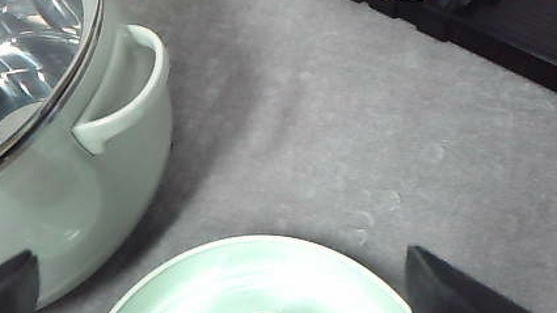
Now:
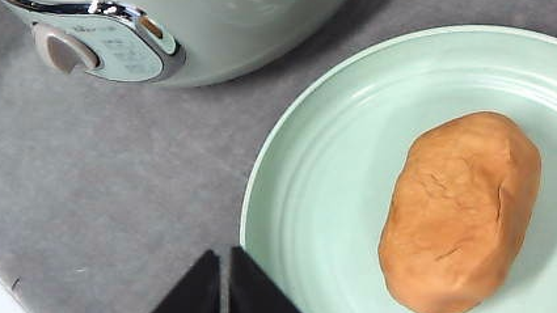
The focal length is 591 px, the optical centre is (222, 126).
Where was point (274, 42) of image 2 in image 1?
[74, 271]
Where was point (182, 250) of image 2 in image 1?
out of view
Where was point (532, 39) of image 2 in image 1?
[290, 244]
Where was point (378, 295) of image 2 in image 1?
out of view
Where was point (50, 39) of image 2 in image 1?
out of view
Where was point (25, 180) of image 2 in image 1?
out of view
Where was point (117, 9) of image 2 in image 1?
out of view
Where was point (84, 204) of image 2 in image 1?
out of view
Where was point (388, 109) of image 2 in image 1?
out of view
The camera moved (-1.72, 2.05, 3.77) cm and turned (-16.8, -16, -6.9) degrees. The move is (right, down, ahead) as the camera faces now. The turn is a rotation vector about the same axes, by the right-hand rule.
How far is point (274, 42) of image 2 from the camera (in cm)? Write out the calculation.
In image 1: (74, 271)
Lens distortion: small
Corrected for the turn = (74, 271) rotated by (16.8, 16, 6.9) degrees = (239, 85)
Parallax in y = 85 − 42 = 43 px
Pixels from centre = 85 − 126 = -41 px
Depth = (focal length × move down − pixels from centre × move ahead) / parallax = (591 × 2.05 − (-41) × 3.77) / 43 = (1211.55 − (-154.57)) / 43 = 1366.12 / 43 = 31.8 cm
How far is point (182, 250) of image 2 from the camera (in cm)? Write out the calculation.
In image 1: out of view, so can't triangulate
Estimated depth ≈ 34.6 cm
